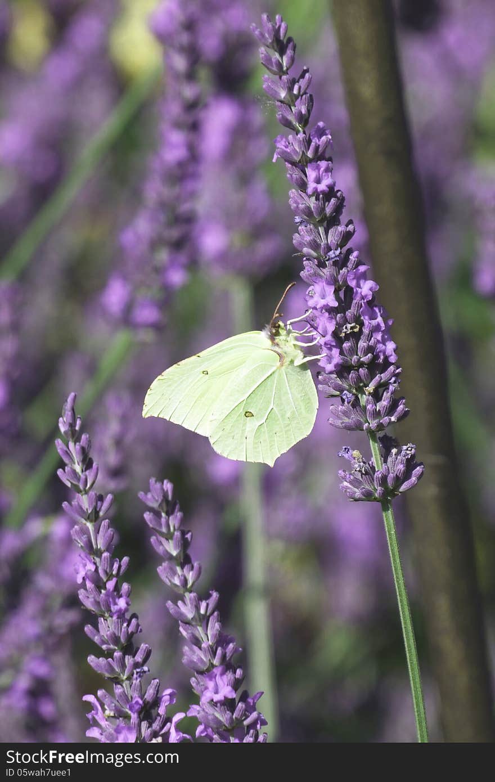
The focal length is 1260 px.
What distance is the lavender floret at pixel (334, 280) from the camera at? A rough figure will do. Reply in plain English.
The image puts the lavender floret at pixel (334, 280) at a depth of 21 cm.
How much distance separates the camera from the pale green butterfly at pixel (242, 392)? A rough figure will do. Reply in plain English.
The pale green butterfly at pixel (242, 392) is at a depth of 28 cm.
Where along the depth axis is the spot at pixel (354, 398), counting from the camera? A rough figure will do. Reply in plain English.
The camera sees the spot at pixel (354, 398) at a depth of 21 cm.
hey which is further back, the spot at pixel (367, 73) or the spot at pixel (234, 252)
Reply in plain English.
Depth comparison of the spot at pixel (367, 73) and the spot at pixel (234, 252): the farther is the spot at pixel (234, 252).
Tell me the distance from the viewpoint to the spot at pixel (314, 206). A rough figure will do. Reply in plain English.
The distance between the camera and the spot at pixel (314, 206) comes out to 21 cm.
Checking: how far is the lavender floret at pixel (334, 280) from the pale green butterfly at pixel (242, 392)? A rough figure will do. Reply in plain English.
As the crow flies, the lavender floret at pixel (334, 280) to the pale green butterfly at pixel (242, 392) is 8 cm.
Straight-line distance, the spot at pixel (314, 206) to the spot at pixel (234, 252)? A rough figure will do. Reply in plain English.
The spot at pixel (314, 206) and the spot at pixel (234, 252) sit about 19 cm from each other.
